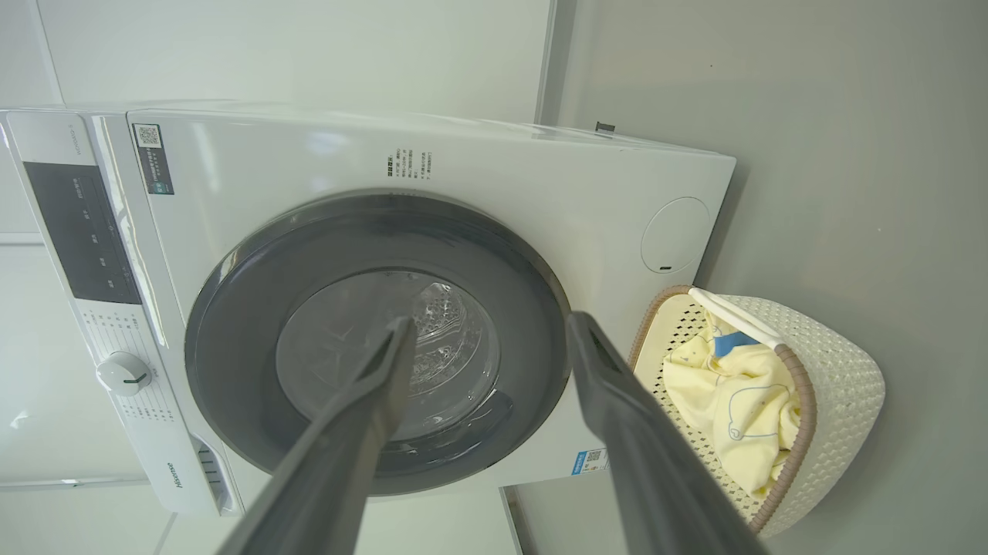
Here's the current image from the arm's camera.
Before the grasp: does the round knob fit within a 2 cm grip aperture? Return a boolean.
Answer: False
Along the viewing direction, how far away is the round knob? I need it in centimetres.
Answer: 43.9
